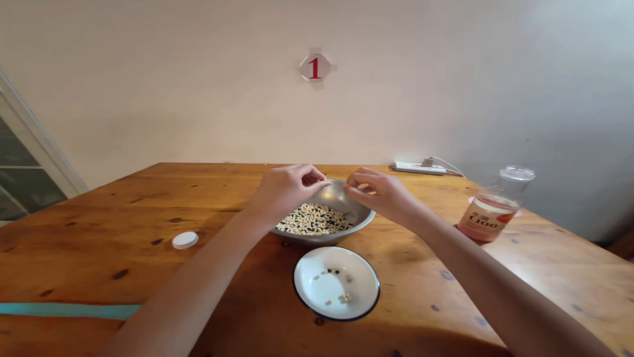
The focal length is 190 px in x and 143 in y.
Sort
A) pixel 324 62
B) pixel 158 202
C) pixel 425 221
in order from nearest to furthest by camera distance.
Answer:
pixel 425 221, pixel 158 202, pixel 324 62

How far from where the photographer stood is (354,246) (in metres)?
0.38

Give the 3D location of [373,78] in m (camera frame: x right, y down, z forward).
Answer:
(0.182, -0.431, 0.589)

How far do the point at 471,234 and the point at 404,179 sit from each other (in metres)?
0.31

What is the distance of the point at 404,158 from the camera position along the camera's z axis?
76.8 cm

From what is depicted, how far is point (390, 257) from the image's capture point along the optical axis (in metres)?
0.36

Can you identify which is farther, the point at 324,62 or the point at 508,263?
the point at 324,62

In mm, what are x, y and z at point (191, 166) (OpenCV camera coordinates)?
(-482, -64, 714)

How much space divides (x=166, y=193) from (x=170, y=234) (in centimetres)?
21.6

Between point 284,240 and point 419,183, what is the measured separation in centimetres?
50.4

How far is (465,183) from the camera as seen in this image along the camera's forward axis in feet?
2.19

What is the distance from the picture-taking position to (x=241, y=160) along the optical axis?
75.2 cm

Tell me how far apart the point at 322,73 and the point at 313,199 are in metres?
0.53

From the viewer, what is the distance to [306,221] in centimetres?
43.5

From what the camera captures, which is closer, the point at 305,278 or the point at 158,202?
the point at 305,278

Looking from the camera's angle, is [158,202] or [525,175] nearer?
[525,175]

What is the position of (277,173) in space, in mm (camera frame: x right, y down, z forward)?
(-48, -9, 231)

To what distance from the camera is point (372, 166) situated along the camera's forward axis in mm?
782

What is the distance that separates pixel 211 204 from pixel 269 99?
1.545 feet

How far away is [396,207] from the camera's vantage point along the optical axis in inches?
8.81

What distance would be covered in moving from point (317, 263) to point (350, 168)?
19.77 inches

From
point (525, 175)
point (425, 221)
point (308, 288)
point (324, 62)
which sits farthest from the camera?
point (324, 62)

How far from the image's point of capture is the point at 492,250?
38.5 cm
